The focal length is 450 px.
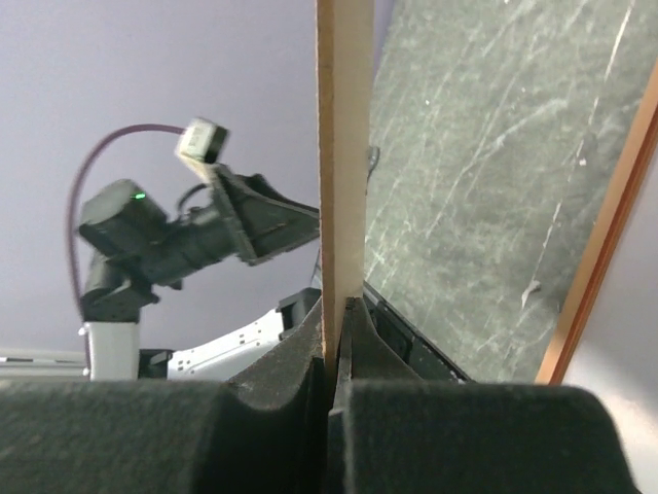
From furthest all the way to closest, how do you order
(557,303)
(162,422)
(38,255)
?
(38,255) > (557,303) > (162,422)

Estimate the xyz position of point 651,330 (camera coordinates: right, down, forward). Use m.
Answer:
(0.248, 0.065, 0.325)

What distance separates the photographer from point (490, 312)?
1.582 feet

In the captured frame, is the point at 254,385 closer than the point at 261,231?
Yes

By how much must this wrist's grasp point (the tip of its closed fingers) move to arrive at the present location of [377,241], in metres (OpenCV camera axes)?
(0.078, -0.027, 0.593)

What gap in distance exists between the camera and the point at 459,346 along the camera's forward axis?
523 mm

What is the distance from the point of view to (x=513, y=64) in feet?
1.648

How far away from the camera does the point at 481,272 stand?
50.5cm

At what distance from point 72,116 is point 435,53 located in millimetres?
588

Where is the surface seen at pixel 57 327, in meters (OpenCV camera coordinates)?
(-0.498, 0.148, 0.851)

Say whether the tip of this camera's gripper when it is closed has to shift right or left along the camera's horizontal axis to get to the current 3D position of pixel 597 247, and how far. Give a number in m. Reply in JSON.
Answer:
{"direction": "right", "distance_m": 0.224}

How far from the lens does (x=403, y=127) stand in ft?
2.346

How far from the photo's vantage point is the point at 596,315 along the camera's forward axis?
366mm

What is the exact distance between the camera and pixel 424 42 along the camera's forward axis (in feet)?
2.271

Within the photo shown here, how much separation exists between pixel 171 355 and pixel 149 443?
700mm

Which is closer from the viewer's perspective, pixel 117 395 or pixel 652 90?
pixel 117 395

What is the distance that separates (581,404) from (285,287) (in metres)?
0.937

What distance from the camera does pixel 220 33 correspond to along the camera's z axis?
0.774 metres

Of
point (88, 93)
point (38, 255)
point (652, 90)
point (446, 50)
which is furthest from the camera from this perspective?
point (38, 255)

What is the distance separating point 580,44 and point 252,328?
52.8 cm

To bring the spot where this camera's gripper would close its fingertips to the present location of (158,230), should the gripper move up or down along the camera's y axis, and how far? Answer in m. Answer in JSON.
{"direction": "up", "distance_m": 0.035}

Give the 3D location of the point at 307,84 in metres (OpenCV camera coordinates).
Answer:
(-0.039, -0.305, 0.842)

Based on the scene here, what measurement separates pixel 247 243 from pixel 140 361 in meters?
0.371

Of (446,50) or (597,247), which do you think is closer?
(597,247)

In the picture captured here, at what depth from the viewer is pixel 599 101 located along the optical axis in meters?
0.391

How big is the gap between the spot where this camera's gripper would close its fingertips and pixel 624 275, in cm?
31.1

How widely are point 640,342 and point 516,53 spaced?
0.345 metres
